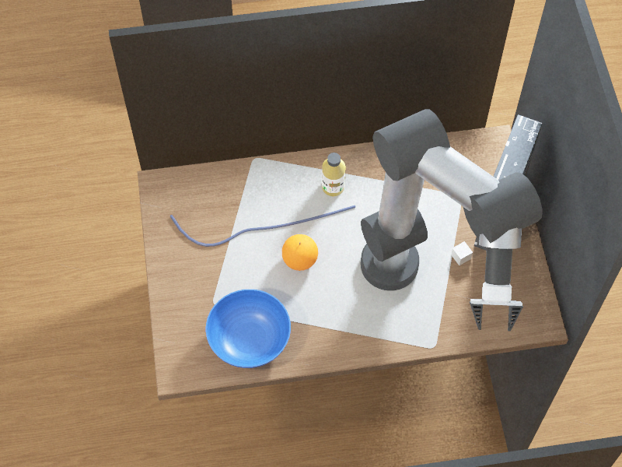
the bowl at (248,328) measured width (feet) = 0.6
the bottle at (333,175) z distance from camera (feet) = 8.8
